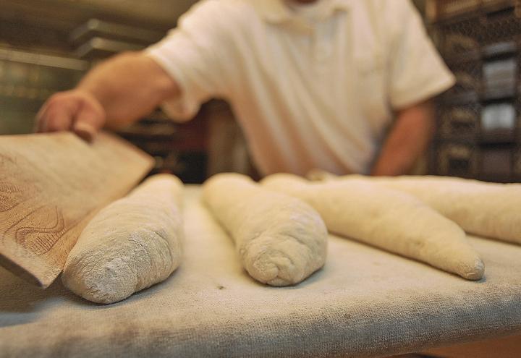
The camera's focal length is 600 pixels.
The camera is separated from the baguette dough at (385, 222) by 745 mm.
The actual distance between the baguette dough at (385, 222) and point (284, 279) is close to 184 mm.
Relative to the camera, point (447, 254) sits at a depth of 658 mm.
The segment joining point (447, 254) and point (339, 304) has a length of 149 mm.
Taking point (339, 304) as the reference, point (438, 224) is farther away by 107 mm.
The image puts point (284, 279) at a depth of 625 mm.
